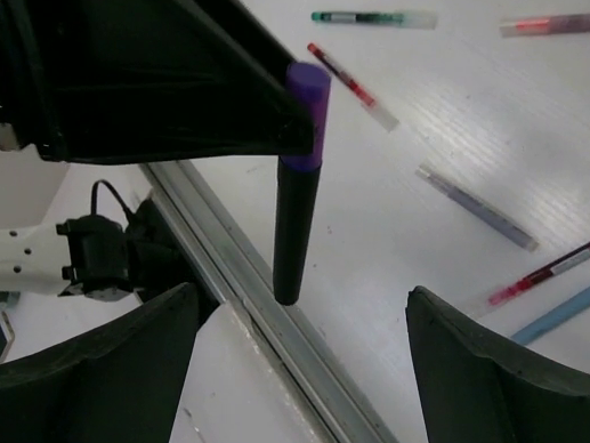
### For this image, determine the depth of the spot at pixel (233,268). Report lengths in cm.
53.6 cm

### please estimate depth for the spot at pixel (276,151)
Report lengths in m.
0.152 m

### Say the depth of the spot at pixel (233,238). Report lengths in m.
0.539 m

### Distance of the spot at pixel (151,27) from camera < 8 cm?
no

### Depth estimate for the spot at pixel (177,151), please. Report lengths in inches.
5.9 in

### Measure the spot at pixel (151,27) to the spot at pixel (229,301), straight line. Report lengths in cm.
41.5 cm

